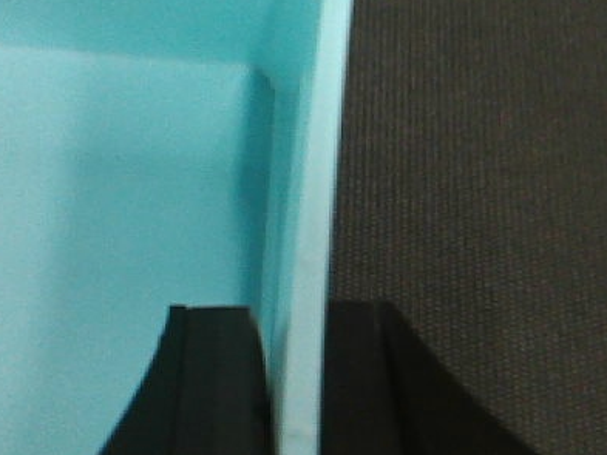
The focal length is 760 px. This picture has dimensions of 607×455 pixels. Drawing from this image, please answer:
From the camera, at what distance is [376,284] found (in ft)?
0.729

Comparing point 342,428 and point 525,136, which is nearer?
point 342,428

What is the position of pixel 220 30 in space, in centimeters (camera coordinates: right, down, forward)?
(-2.3, -5.5, 20.6)

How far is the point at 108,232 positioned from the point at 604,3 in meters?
0.177

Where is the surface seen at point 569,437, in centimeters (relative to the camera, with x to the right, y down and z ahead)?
(7.0, 5.5, 21.3)

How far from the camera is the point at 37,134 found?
0.208 metres

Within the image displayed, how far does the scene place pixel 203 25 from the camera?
0.672ft

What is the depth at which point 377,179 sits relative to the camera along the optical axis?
0.750 feet

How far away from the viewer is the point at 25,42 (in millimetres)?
212

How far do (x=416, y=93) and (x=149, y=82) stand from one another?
3.27 inches

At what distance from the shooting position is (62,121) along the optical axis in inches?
8.27

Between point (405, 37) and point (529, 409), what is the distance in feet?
0.385

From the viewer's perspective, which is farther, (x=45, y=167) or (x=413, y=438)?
(x=45, y=167)

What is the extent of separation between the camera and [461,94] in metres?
0.239

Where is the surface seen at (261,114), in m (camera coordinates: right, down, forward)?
(-0.012, -0.034, 0.224)

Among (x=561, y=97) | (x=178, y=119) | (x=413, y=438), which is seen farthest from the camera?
(x=561, y=97)

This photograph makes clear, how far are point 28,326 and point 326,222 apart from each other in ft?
0.389

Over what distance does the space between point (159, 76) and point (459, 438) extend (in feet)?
0.519

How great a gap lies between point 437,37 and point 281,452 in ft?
0.608

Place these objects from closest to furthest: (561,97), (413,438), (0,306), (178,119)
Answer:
1. (413,438)
2. (0,306)
3. (178,119)
4. (561,97)

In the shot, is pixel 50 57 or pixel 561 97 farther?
pixel 561 97

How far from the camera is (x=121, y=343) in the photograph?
19.8 centimetres

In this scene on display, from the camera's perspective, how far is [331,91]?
107mm
